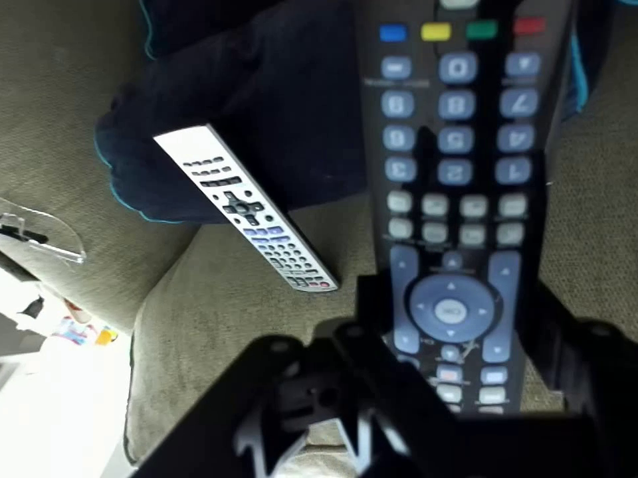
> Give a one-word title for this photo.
Remotes
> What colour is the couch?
The couch is a greyish brown.
> What's the camera's distance to the surface at (x=208, y=66)? Report lengths in inches. Format: JSON
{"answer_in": 14.7}
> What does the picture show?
A black gripper holds a dark remote above a couch, where another remote lies beside dark blue fabric with bright blue edging.
